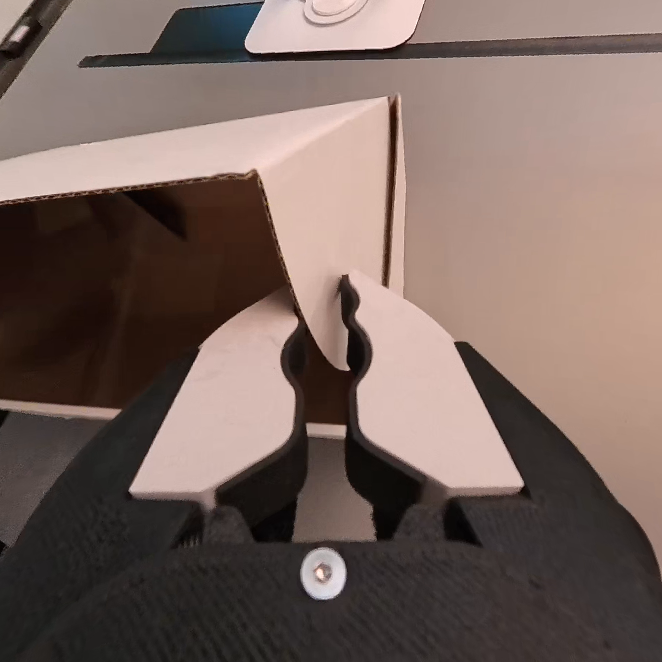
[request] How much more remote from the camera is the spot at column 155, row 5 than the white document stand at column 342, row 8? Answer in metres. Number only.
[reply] 0.135
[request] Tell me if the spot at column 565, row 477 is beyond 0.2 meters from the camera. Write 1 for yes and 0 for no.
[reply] 0
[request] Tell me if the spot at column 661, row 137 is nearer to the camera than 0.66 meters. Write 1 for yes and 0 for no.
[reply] 1
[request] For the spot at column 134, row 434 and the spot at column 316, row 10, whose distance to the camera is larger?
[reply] spot at column 316, row 10
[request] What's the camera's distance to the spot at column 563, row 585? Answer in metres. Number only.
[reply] 0.055
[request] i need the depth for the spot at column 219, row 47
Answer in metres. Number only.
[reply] 0.504
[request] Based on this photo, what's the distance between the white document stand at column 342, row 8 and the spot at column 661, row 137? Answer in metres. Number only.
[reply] 0.377
